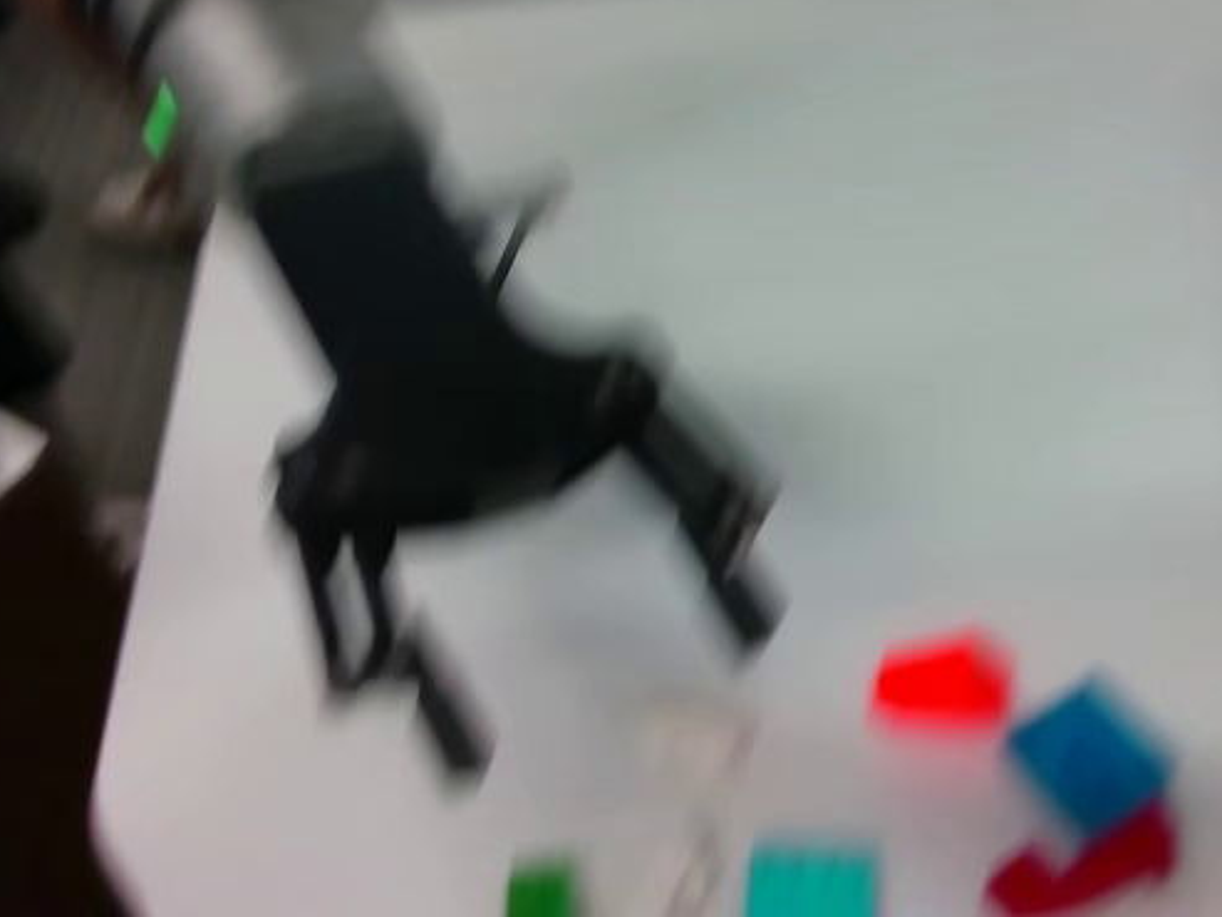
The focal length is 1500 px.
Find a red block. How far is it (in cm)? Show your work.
Location: (955, 680)
Opposite edges: (876, 680), (1010, 680)
Span in pixels = 1010 - 876 = 134 px
Actual span: about 3.8 cm
Distance = focal length * actual span / span in pixels = 1500 * 3.8 / 134 = 42.5 cm
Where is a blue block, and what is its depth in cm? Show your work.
Location: (1096, 767)
Opposite edges: (1049, 708), (1137, 809)
Span in pixels = sqrt((1137 - 1049)^2 + (809 - 708)^2) = 134 px
Actual span: about 3.6 cm
Distance = focal length * actual span / span in pixels = 1500 * 3.6 / 134 = 40.3 cm
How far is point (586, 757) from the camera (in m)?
0.422
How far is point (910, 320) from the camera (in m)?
0.535
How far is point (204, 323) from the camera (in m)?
0.566
